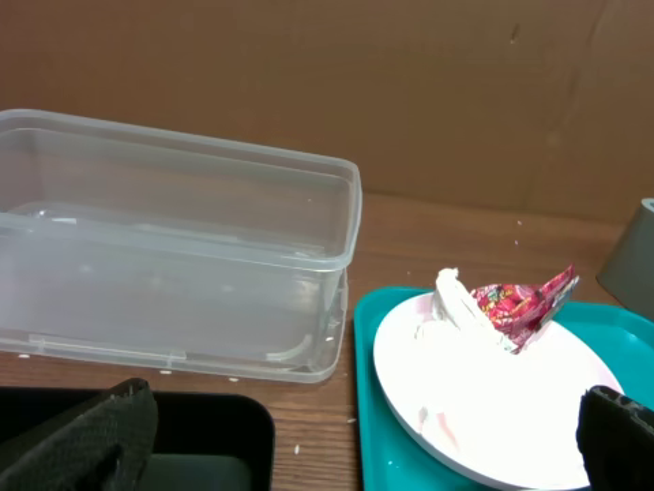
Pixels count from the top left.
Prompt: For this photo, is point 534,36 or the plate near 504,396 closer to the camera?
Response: plate near 504,396

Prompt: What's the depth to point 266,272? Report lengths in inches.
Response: 10.4

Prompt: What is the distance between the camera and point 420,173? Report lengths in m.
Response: 0.607

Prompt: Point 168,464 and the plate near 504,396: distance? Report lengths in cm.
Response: 22.7

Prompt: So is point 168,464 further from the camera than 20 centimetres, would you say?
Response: Yes

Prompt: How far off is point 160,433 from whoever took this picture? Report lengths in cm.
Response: 25.3

